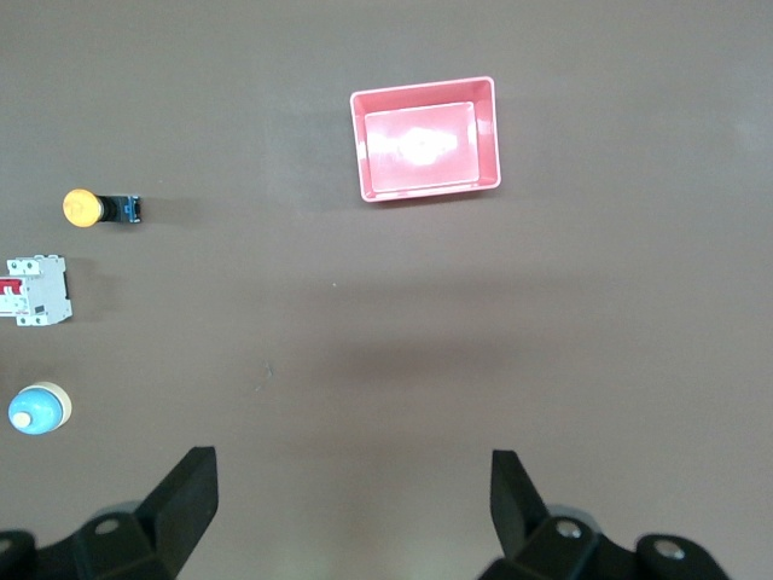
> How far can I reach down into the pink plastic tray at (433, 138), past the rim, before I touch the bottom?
6.2cm
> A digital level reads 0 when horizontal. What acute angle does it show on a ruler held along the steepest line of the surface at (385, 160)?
0 deg
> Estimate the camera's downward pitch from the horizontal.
80 deg
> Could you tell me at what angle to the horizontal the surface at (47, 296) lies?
89 deg
